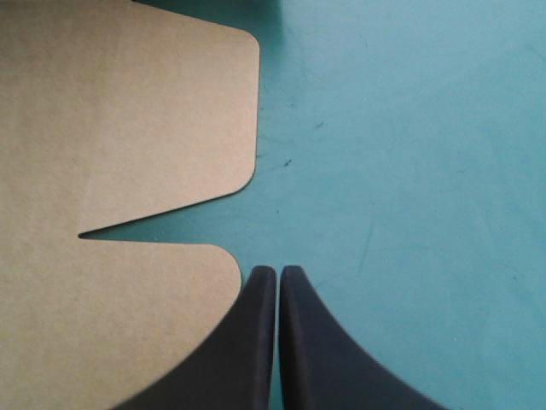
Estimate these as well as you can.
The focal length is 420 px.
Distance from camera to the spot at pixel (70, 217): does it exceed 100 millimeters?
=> Yes.
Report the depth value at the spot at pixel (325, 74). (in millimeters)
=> 276 millimeters.
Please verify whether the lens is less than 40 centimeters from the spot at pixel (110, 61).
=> Yes.
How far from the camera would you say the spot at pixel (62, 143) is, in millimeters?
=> 246 millimeters.
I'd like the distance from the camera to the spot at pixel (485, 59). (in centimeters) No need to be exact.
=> 28 centimeters.
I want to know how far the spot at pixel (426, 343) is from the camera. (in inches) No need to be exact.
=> 8 inches.
